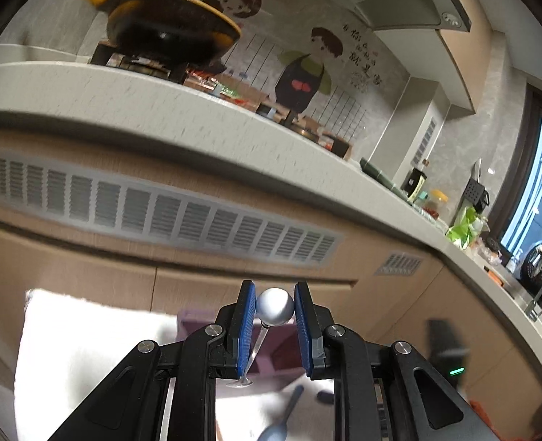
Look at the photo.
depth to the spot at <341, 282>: 0.504 m
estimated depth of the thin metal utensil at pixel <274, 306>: 0.113 m
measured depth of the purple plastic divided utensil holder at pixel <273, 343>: 0.329 m
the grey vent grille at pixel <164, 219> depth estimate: 0.250 m
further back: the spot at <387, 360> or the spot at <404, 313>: the spot at <404, 313>
